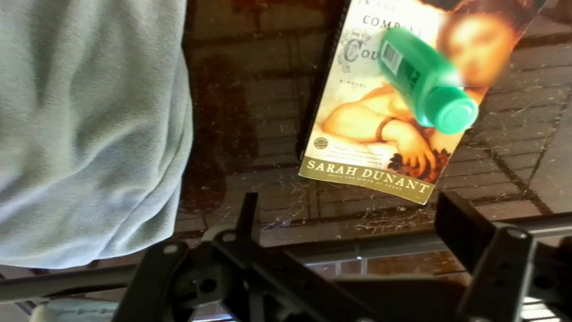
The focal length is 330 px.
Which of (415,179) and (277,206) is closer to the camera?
(415,179)

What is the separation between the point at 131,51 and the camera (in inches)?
8.47

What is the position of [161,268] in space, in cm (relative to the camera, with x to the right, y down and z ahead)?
(-3.8, 3.1, 9.8)

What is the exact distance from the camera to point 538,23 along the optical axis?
26.2 cm

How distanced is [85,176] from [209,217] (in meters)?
0.139

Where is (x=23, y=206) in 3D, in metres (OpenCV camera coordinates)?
(-0.221, 0.036, 0.274)

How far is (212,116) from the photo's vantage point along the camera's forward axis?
29.7 cm

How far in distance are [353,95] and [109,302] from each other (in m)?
0.222

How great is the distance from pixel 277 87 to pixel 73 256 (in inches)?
10.39

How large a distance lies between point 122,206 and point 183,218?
3.02 inches

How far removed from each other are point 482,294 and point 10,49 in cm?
25.9

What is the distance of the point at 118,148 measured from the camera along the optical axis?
263mm

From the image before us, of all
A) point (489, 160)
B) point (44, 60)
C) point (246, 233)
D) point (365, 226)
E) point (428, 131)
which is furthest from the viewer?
point (365, 226)

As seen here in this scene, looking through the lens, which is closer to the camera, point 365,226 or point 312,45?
point 312,45

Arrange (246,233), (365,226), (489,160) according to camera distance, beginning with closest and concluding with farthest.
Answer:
1. (246,233)
2. (489,160)
3. (365,226)

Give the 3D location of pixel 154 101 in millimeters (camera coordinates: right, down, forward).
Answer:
(-95, -44, 232)

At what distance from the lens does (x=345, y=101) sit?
0.269 metres

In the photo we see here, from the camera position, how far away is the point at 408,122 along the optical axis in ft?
0.923

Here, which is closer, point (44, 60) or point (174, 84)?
point (44, 60)

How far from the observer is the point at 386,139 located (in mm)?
292

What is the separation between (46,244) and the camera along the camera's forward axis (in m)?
0.304

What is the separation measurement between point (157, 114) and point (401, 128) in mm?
200

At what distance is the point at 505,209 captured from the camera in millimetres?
399
